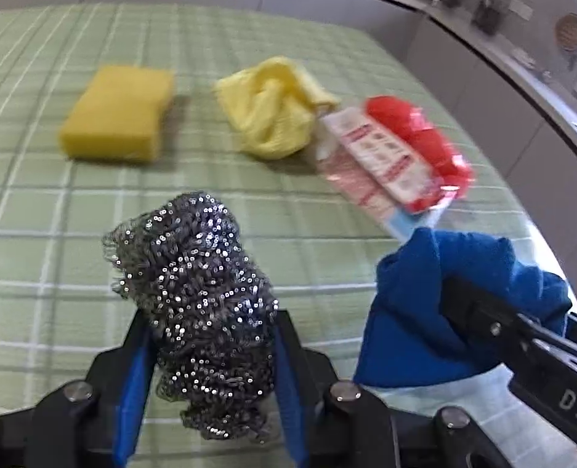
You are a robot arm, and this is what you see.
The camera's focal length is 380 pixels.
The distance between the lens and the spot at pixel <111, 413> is 2.6 inches.
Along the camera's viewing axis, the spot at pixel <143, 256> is 4.0 inches out.
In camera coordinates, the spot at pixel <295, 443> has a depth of 2.9 inches.
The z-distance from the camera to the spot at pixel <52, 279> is 6.2 inches.
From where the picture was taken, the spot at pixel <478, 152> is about 15.8 inches away.
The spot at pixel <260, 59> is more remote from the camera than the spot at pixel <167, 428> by 9.6 inches.
